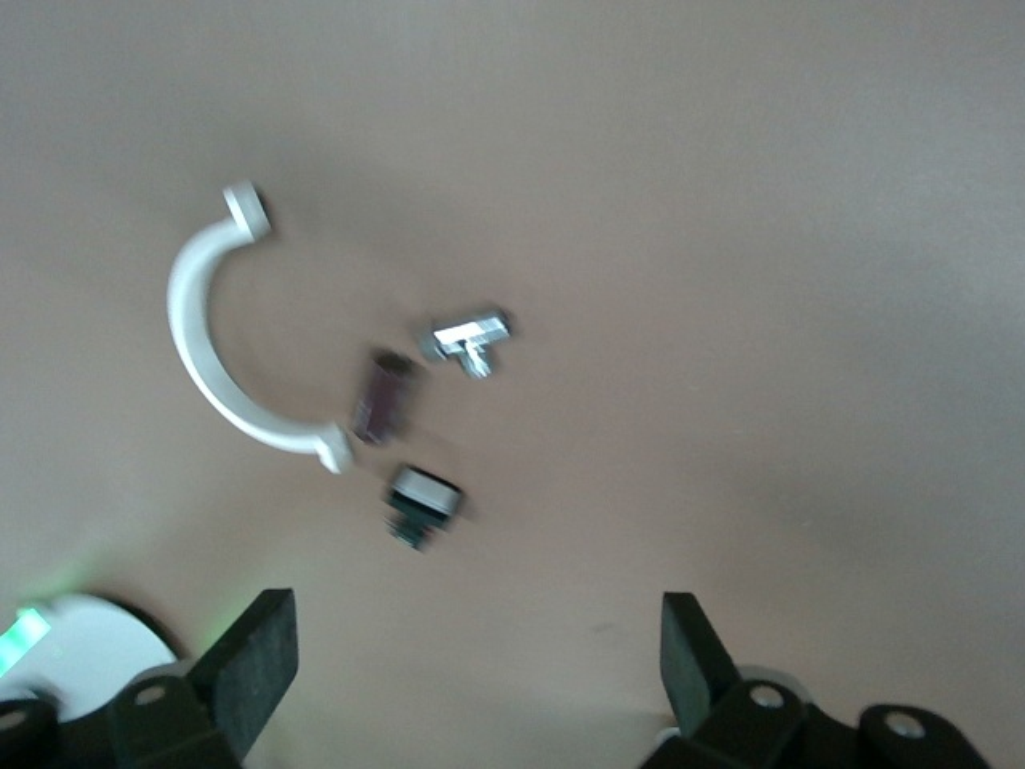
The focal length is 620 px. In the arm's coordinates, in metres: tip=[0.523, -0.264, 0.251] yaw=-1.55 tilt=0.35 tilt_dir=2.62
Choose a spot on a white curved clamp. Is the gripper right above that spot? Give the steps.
White curved clamp: at (200, 255)
Spot straight below the gripper: (574, 336)
Error right in the image ~ -0.246 m
Error up in the image ~ 0.053 m
Image right, in the arm's axes = (cos(yaw), sin(yaw)) = (cos(-1.55), sin(-1.55)) = (0.021, -1.000)
Image up, in the arm's axes = (-sin(yaw), cos(yaw)) = (1.000, 0.021)
Move = error right * image right + error up * image up = -0.246 * (0.021, -1.000) + 0.053 * (1.000, 0.021) = (0.048, 0.247) m
New position = tip + move = (0.523, -0.264) + (0.048, 0.247) = (0.571, -0.017) m
Distance to move = sqrt(0.048**2 + 0.247**2) = 0.252 m
Lined up (within 0.02 m)? 0.252 >= 0.02, so no
